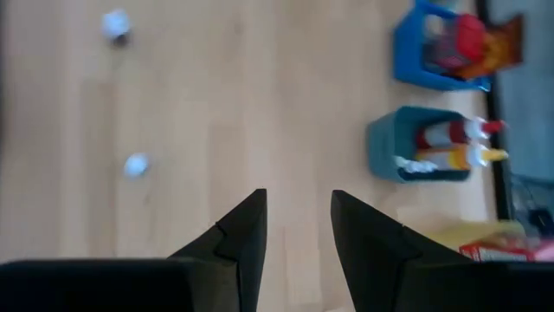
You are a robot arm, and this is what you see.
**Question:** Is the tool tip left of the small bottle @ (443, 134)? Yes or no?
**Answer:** yes

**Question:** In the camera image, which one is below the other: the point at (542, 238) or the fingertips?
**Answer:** the point at (542, 238)

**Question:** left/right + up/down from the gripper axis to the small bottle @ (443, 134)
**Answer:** 23.2 cm right; 6.0 cm down

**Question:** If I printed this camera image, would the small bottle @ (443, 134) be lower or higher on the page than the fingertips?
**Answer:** higher

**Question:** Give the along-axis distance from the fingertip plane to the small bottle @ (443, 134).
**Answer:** 29.5 cm

